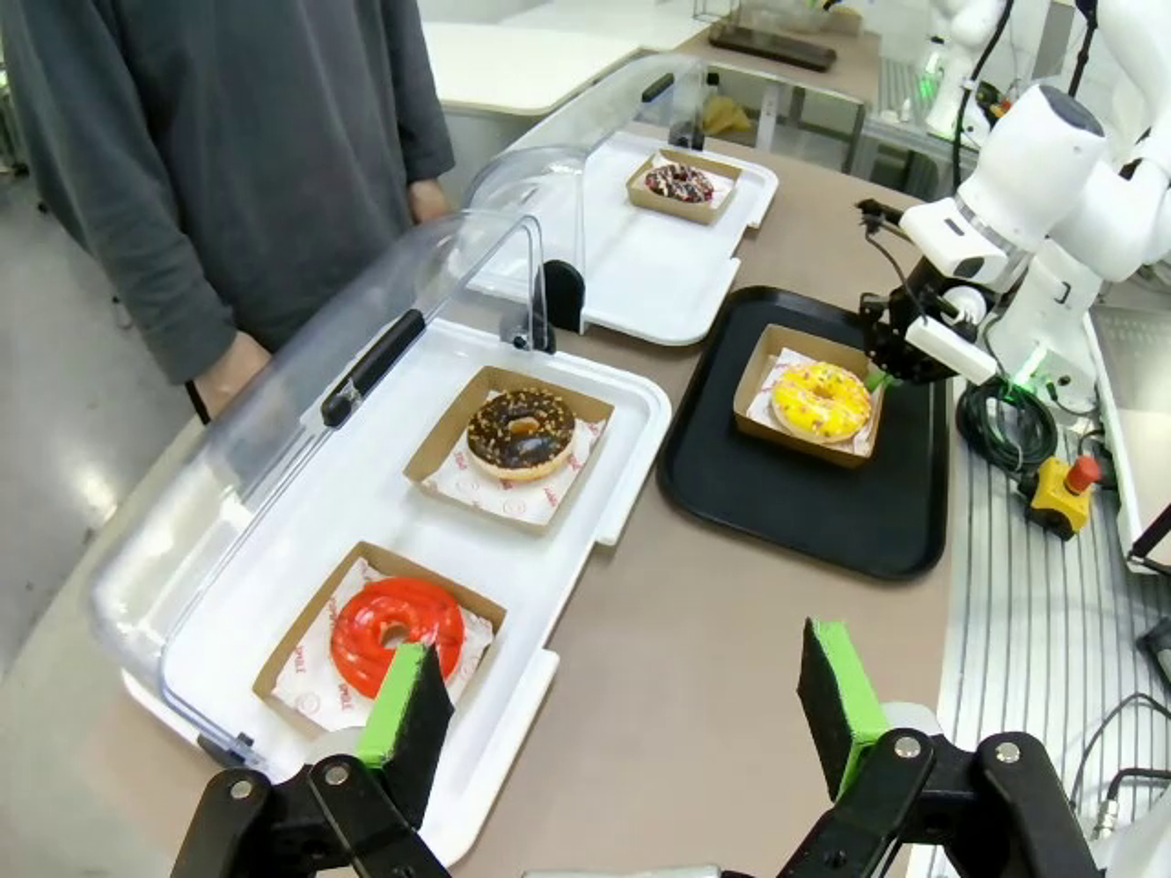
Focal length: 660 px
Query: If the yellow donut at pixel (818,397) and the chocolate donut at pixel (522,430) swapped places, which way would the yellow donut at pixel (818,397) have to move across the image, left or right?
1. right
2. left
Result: 2.
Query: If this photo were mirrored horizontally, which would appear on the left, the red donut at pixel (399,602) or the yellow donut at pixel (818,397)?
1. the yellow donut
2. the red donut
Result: 1.
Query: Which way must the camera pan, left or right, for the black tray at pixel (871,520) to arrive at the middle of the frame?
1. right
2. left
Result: 1.
